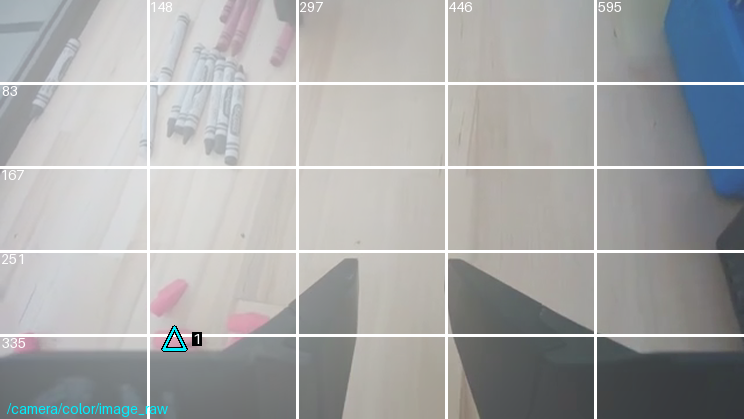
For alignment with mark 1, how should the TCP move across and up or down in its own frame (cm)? left 12.7 / down 8.7
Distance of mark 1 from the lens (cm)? 21.7
